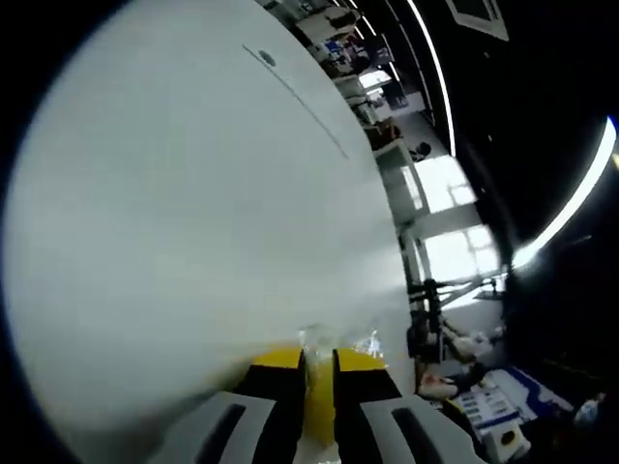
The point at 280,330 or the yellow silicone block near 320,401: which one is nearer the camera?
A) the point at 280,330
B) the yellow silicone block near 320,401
B) the yellow silicone block near 320,401
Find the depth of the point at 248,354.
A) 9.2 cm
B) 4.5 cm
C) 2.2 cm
A) 9.2 cm
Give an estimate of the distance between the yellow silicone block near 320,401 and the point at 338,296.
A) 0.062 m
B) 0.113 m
B) 0.113 m
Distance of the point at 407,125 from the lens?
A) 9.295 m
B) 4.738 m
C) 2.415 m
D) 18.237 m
B) 4.738 m
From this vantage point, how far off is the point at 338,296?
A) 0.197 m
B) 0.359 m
A) 0.197 m
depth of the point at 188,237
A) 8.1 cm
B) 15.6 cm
A) 8.1 cm
